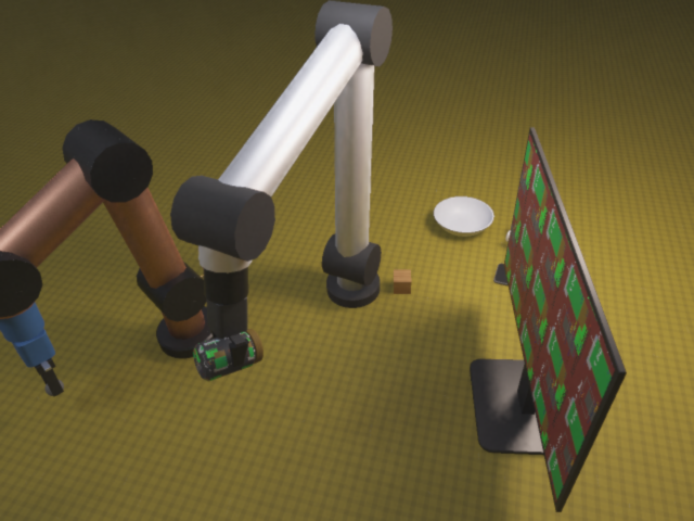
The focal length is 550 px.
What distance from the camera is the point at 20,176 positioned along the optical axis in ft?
6.182

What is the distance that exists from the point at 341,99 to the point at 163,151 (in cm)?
110.2

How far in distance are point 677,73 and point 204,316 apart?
2119 millimetres

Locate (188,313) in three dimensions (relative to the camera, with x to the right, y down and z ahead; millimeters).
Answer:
(-341, 113, 1189)

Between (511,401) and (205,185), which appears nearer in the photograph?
(205,185)

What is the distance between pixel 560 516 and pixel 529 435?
15.0 centimetres

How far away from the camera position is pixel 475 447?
3.489 ft

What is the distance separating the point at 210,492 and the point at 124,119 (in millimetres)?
1624

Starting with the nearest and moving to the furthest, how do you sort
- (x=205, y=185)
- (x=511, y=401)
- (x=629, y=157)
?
(x=205, y=185) < (x=511, y=401) < (x=629, y=157)

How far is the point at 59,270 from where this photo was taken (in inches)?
59.36

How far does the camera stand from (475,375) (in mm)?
1177

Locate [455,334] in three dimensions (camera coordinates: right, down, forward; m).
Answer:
(0.251, 0.171, 1.275)

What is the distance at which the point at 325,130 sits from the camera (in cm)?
202.5

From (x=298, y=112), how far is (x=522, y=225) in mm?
489

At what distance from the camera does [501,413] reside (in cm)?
110.6

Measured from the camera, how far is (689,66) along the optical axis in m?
2.290

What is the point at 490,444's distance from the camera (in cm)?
105.6

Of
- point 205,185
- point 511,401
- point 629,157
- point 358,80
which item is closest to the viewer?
point 205,185

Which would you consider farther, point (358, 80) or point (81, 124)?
point (358, 80)

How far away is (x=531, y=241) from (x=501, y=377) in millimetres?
330

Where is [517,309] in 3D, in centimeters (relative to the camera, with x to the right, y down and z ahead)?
(33.9, 9.8, 110.1)

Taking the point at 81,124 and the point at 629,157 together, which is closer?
the point at 81,124

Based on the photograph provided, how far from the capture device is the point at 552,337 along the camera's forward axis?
0.862 meters
